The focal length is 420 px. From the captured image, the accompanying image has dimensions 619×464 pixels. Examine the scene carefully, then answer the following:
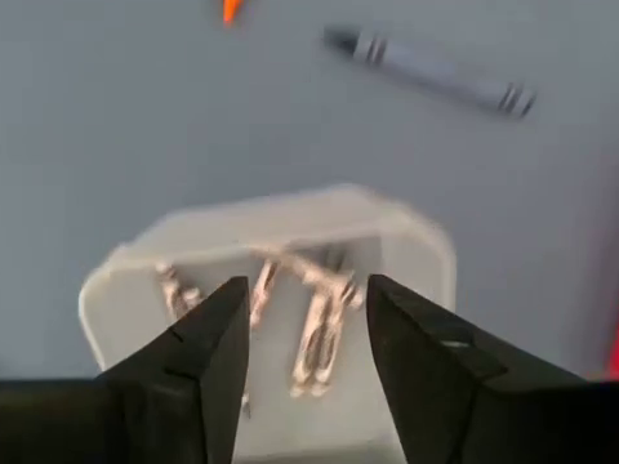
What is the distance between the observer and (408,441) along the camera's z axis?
85 millimetres

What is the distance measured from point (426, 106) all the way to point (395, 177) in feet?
0.109

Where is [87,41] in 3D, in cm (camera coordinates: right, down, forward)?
(-9.0, -7.7, 16.1)

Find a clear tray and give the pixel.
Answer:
(272, 239)

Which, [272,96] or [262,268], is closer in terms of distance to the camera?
[272,96]

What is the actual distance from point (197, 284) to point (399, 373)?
14.1 cm

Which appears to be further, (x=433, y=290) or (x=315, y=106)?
(x=433, y=290)

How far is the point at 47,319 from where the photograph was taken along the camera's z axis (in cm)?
21.0

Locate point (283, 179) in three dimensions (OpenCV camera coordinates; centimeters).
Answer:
(-1.3, -2.4, 19.3)

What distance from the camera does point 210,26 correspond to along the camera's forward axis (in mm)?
164

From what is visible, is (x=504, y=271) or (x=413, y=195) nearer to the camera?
(x=413, y=195)

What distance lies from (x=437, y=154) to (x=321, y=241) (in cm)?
6.6

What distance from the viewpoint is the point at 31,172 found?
0.179 m

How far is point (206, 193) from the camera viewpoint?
191mm

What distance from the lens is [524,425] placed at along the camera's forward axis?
0.053m

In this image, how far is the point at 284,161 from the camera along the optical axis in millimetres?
189

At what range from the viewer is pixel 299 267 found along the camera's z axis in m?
0.209

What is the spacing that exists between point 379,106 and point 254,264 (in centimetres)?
9.4
